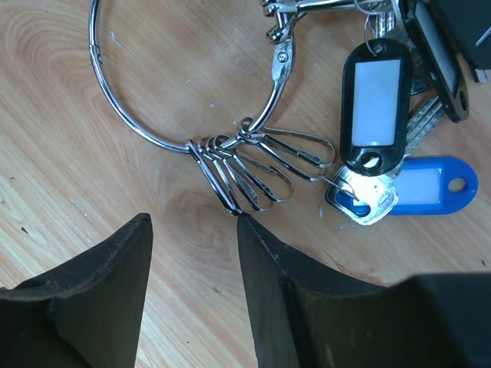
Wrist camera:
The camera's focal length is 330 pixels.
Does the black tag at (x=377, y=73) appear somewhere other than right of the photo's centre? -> no
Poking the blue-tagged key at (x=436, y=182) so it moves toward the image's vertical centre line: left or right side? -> right
